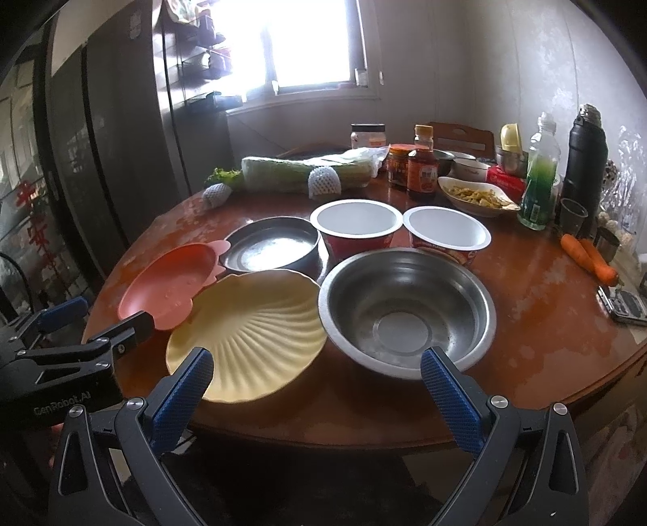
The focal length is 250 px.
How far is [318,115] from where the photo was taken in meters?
1.23

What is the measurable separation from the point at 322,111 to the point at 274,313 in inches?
54.61

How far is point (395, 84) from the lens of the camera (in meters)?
1.06

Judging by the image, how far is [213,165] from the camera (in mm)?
1127

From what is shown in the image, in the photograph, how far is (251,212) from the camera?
46.2cm

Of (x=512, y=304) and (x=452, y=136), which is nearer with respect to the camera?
(x=512, y=304)

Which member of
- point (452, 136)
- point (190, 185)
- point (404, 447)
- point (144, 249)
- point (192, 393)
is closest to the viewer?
point (192, 393)

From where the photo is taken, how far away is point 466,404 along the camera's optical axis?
0.213ft

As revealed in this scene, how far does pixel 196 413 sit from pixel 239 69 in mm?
1712

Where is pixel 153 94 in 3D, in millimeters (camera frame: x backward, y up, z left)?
(-598, 696, 635)

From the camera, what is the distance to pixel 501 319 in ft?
0.67

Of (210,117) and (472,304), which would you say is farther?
(210,117)

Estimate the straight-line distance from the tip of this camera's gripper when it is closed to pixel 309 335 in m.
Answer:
0.08

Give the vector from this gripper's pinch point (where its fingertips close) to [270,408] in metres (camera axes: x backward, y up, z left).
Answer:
(-0.036, -0.061, 0.037)

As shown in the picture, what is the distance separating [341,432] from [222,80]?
5.403 ft

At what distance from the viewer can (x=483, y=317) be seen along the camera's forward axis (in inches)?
6.56

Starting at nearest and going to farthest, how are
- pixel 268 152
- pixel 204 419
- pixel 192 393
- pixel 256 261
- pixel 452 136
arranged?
1. pixel 192 393
2. pixel 204 419
3. pixel 256 261
4. pixel 452 136
5. pixel 268 152

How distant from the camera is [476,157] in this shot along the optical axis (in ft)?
3.51

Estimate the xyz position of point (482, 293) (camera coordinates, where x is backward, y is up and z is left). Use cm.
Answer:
(-17.9, -1.4, -13.9)

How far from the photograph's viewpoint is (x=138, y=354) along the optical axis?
206 millimetres

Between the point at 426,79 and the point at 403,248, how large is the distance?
1.47 metres

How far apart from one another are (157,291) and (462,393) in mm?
338

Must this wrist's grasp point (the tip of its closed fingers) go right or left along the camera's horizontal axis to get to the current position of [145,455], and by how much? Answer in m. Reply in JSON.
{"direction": "left", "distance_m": 0.047}

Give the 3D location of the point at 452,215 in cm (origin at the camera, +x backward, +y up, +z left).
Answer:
(-28.9, 8.0, -17.6)

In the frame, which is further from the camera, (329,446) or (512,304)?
(512,304)

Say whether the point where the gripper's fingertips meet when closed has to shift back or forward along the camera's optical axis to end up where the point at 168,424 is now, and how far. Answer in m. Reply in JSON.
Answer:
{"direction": "back", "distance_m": 0.067}

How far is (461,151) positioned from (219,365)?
1.44 metres
